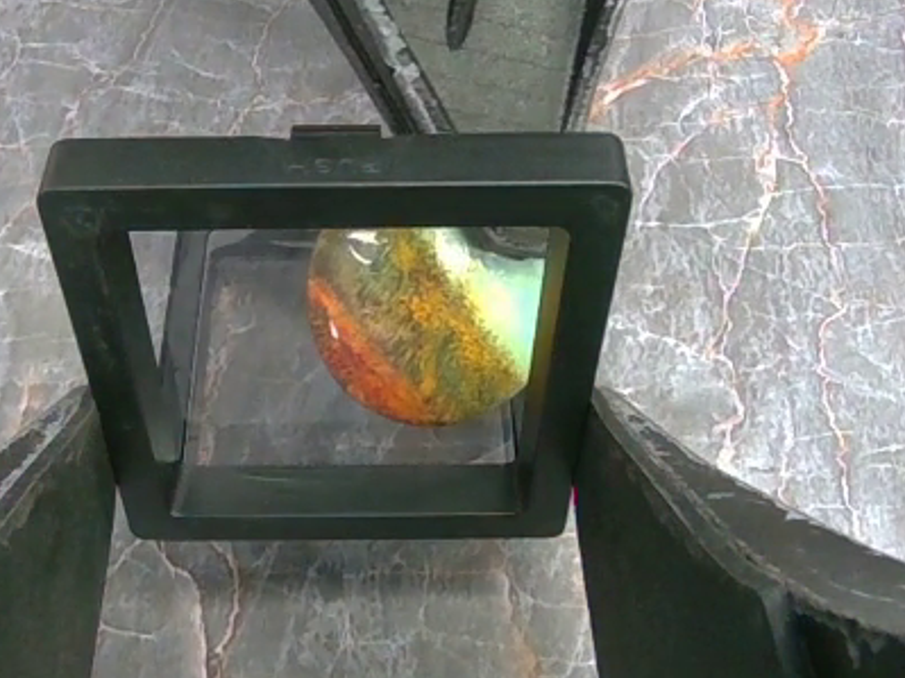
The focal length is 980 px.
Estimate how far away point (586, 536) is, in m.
0.133
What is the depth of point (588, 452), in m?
0.132
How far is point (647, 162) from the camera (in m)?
0.213
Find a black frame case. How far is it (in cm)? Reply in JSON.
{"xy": [341, 175], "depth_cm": 11.1}
